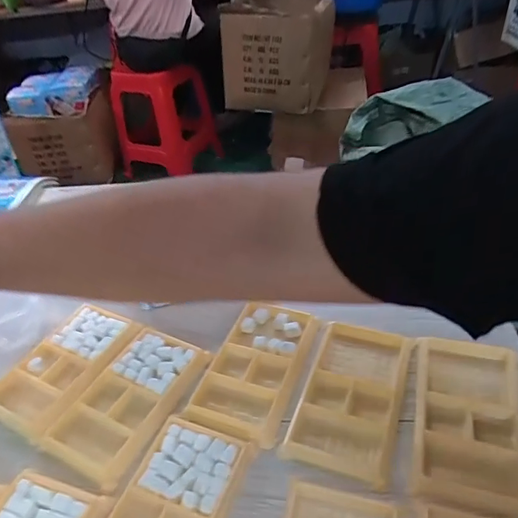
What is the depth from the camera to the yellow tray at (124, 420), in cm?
38.0
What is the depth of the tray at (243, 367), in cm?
39.4
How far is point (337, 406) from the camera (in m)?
0.357
